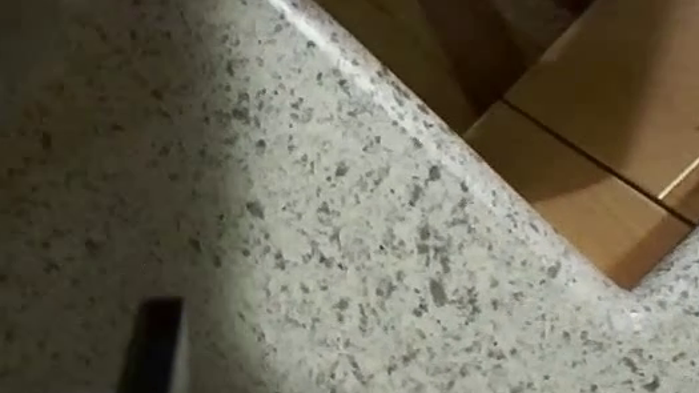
The distance from the camera to the surface at [312, 389] is 543 millimeters.
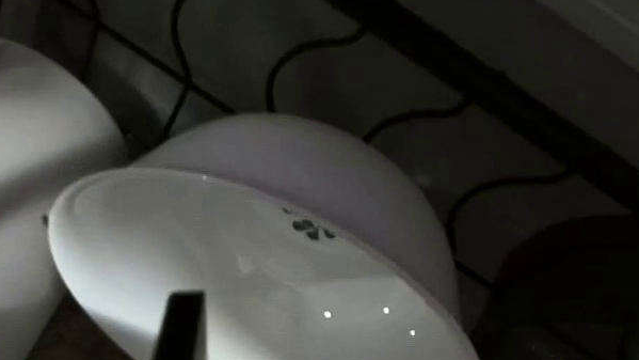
The distance from the camera to the surface at [601, 22] is 213 millimeters.
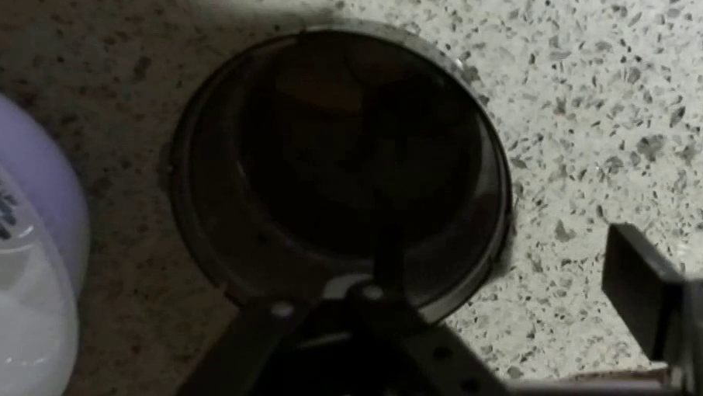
The distance from the camera to the surface at [294, 47] is 197 millimeters.
